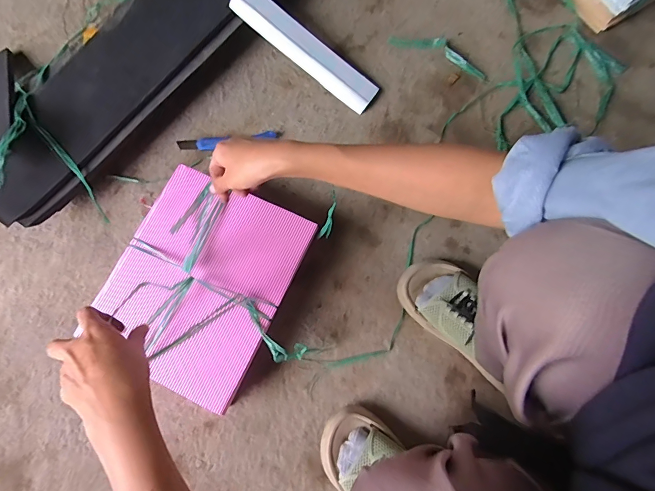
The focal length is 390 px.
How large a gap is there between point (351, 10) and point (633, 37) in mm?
538

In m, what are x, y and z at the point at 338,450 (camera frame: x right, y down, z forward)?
(0.014, 0.281, 0.538)

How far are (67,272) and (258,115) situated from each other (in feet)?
1.337

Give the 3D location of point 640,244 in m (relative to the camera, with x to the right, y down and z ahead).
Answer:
(0.181, -0.001, 0.237)

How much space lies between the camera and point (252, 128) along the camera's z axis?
67.7 centimetres

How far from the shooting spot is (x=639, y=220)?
0.235 meters

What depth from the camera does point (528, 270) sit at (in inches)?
10.08

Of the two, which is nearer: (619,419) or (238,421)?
(619,419)

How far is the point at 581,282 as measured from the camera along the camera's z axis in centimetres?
22.9

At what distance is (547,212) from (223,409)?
1.416 ft

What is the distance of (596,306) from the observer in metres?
0.222

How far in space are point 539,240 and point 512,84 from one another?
55.4 cm

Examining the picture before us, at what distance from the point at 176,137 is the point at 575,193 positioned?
60.2cm

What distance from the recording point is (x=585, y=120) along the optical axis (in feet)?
2.266

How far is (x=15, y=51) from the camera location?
67.9cm

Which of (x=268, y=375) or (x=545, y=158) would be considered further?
(x=268, y=375)

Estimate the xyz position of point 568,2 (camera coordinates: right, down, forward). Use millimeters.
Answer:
(457, -464, 767)

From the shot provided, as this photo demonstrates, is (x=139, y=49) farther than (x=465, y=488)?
Yes

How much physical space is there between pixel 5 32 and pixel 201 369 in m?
0.720

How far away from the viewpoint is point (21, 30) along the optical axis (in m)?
0.684

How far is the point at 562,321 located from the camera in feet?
0.767

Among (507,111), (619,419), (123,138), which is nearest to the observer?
(619,419)

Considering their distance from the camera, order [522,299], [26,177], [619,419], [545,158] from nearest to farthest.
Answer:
[619,419], [522,299], [545,158], [26,177]
